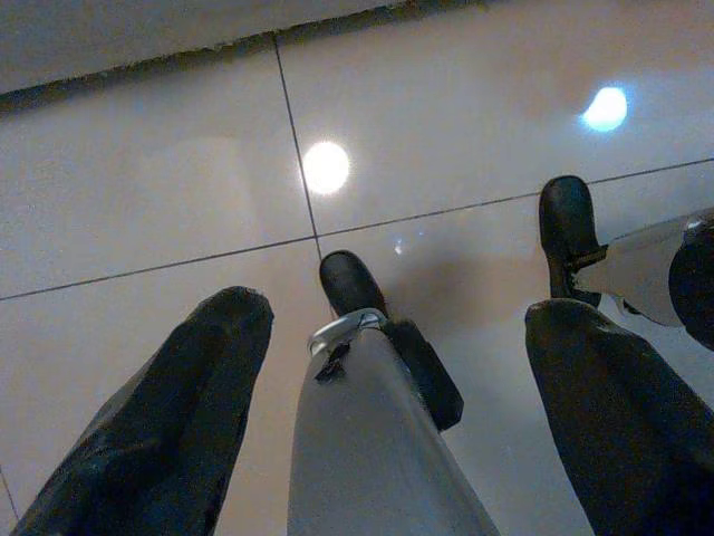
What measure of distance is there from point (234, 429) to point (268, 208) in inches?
21.39

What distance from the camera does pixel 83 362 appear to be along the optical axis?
2.087 feet

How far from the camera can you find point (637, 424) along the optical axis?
66mm

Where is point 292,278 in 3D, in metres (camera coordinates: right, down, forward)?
(-0.091, 0.009, 0.619)

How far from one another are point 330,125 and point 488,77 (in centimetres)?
21.0

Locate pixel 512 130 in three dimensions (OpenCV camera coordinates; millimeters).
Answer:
(198, -185, 591)

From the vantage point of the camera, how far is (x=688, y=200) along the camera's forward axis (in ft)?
1.994

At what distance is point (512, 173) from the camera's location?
1.969 feet

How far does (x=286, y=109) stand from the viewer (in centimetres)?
58.7

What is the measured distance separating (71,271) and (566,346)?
0.686 metres

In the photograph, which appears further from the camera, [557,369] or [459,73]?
[459,73]

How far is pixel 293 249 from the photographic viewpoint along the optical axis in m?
0.615

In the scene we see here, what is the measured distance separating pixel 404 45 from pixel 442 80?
6.5cm

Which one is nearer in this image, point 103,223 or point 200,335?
point 200,335

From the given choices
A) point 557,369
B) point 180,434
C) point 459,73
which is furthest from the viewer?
point 459,73

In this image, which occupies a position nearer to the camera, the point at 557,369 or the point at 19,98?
the point at 557,369

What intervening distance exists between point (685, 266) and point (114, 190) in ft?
2.068

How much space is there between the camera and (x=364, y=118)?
59.2cm

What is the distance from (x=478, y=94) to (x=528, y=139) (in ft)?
0.286

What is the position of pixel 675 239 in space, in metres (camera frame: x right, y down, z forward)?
(0.245, -0.026, 0.354)

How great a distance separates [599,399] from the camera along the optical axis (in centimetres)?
7.4

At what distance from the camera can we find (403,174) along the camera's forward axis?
1.979 feet

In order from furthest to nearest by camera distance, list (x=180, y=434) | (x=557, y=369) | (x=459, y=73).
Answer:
(x=459, y=73) → (x=557, y=369) → (x=180, y=434)
